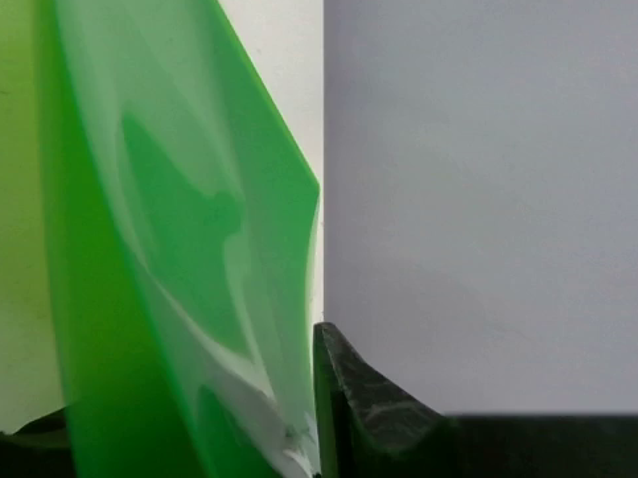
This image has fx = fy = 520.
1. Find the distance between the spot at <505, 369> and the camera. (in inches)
19.6 inches
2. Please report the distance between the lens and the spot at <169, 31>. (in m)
0.224 meters
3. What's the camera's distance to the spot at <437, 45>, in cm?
43.7 centimeters
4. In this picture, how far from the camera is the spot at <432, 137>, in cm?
45.9 centimeters
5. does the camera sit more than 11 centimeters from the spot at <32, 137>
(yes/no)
yes
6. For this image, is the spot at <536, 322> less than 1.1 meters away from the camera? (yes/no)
yes
